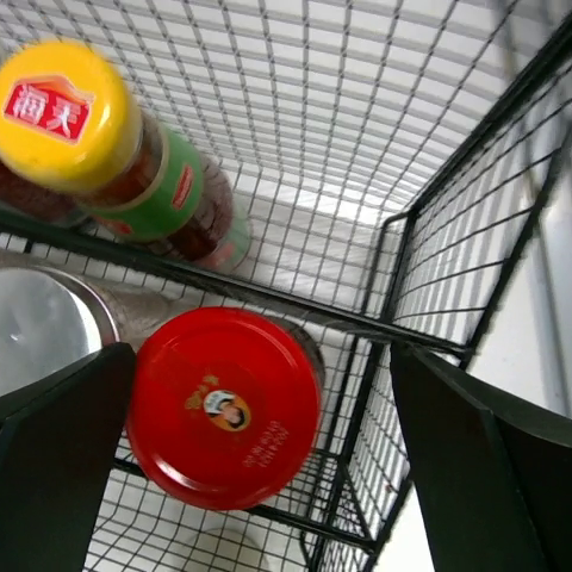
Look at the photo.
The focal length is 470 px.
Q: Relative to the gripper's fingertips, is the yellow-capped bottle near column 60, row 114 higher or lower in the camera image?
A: In the camera image, the yellow-capped bottle near column 60, row 114 appears higher than the gripper's fingertips.
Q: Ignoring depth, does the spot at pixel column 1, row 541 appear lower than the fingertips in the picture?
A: Yes.
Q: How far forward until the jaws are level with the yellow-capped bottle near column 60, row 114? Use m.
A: 0.015 meters.
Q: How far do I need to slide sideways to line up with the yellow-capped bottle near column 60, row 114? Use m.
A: 0.043 meters left, roughly.
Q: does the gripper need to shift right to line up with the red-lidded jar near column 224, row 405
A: No
